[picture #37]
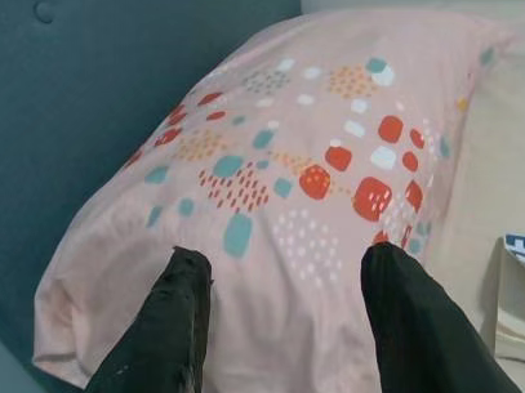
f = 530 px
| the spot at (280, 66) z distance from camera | 60.8 cm |
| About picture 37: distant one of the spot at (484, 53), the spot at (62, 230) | the spot at (484, 53) |
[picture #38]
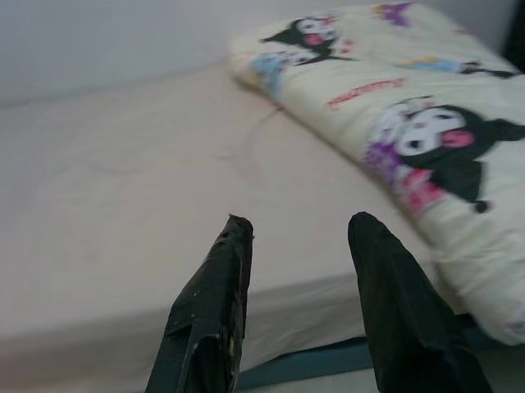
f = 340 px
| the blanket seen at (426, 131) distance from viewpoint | 48.7 cm |
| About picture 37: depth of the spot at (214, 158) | 49.2 cm |
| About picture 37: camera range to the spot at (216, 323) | 42.6 cm |
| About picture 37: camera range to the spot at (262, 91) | 57.0 cm |
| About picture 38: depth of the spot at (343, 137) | 62.8 cm |
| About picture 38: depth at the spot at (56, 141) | 91.9 cm |
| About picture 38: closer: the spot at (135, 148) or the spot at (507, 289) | the spot at (507, 289) |
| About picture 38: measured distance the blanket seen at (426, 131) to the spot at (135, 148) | 66.4 cm |
